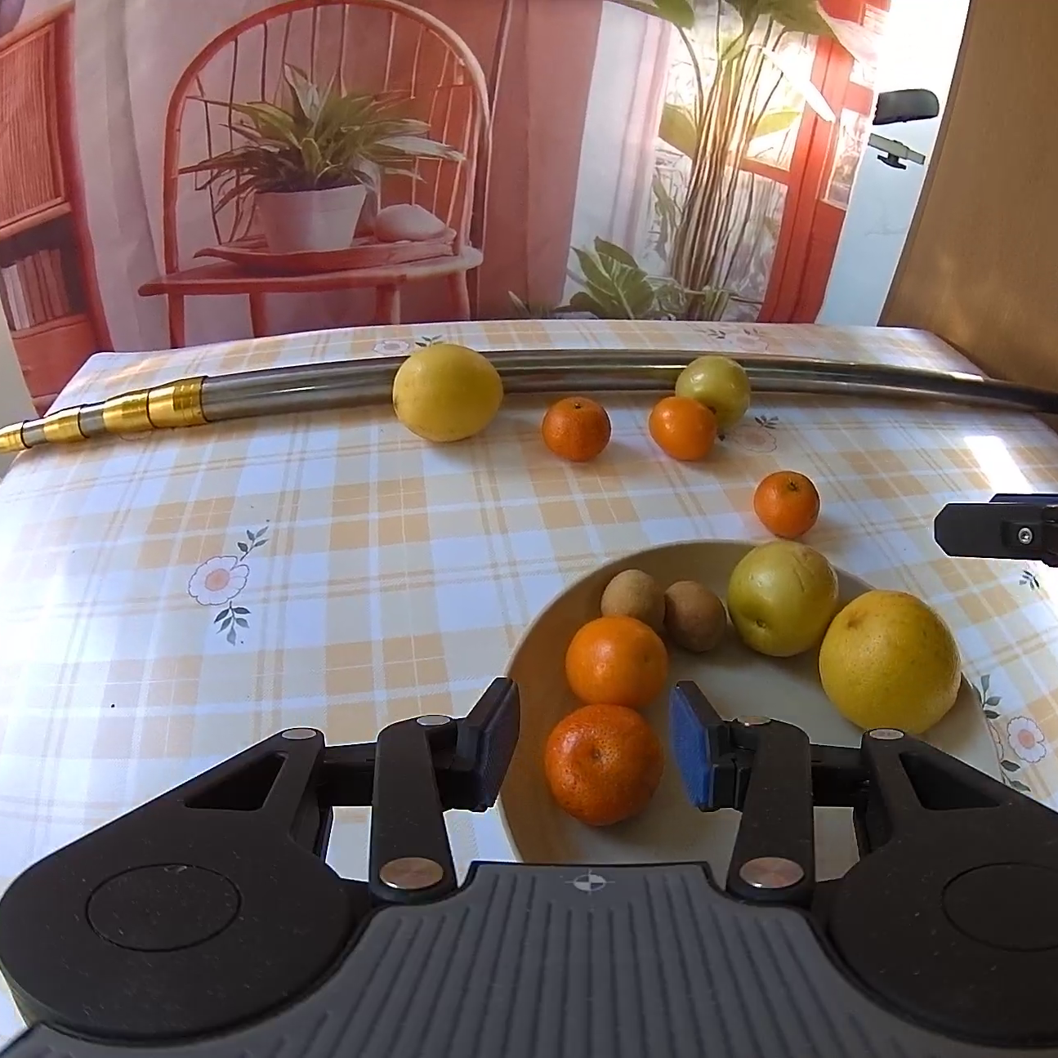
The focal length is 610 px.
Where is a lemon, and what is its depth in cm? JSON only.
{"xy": [448, 393], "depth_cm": 30.9}
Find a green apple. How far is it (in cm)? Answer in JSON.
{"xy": [713, 386], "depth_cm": 35.5}
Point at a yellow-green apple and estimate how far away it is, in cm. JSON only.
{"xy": [783, 599], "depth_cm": 22.8}
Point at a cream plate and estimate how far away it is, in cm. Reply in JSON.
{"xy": [695, 837], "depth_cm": 19.0}
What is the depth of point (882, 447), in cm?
40.0
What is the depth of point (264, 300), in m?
0.668
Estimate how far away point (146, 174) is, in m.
0.491
